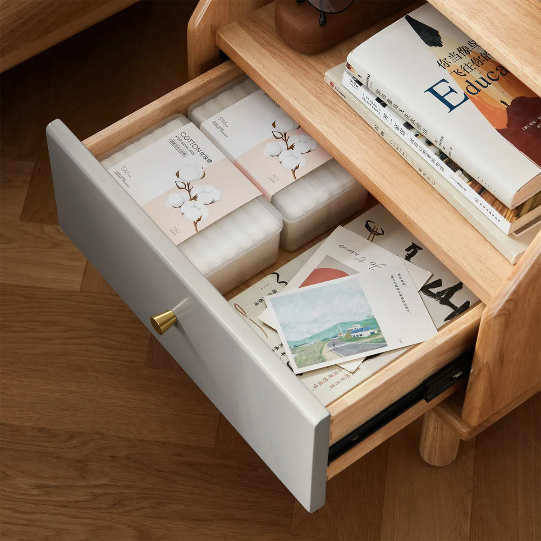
The real-world width of the round wooden object at (437, 441) is close to 44 mm.
From the image, the width of the clear plastic container at (226, 235) is estimated at 91 mm.
The breadth of the cotton pad packaging at (218, 238) is about 91 mm.
The estimated depth of the landscape painting postcard at (351, 318) from the camera is 1112 mm.
The estimated length of the landscape painting postcard at (351, 318) is 139 mm.
Looking through the camera, the wooden drawer box at (208, 311) is about 1012 mm away.
Of the cotton pad packaging at (218, 238) and the round wooden object at (437, 441), the shallower in depth is the cotton pad packaging.
